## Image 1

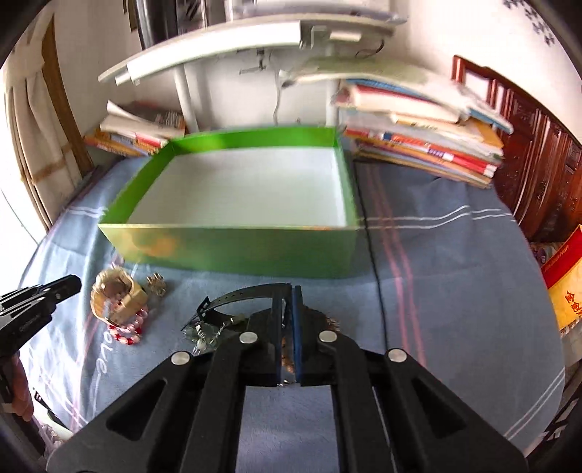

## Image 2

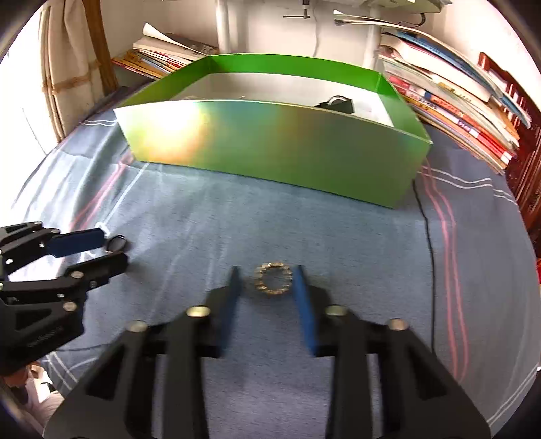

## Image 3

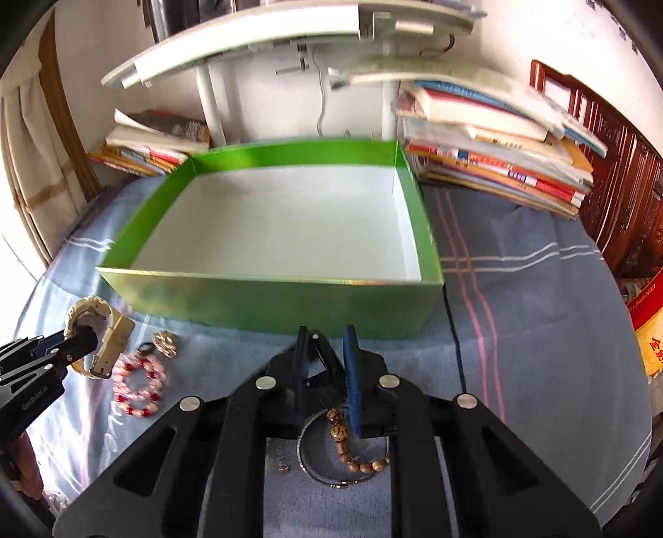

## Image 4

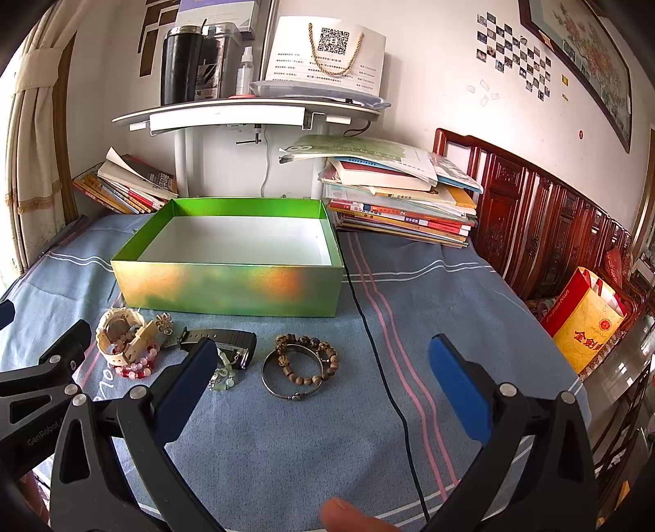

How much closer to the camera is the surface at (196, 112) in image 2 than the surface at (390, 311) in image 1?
53 mm
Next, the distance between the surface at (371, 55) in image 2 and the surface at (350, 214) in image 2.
about 408 mm
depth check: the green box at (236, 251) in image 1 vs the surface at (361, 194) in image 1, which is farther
the surface at (361, 194) in image 1
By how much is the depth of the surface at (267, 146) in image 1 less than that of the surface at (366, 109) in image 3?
121 mm
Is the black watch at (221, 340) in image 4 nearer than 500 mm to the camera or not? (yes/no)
yes
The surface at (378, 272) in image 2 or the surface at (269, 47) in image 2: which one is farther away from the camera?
the surface at (269, 47) in image 2
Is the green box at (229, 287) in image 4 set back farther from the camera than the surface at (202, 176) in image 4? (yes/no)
no
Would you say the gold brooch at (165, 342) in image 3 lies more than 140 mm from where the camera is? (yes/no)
yes
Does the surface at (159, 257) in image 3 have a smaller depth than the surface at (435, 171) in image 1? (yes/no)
yes
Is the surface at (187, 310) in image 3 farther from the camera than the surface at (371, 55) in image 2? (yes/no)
no
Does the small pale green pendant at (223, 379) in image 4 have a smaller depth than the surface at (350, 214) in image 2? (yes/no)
no
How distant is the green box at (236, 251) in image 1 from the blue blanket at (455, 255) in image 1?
about 250 mm
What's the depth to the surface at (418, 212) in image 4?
about 438 mm
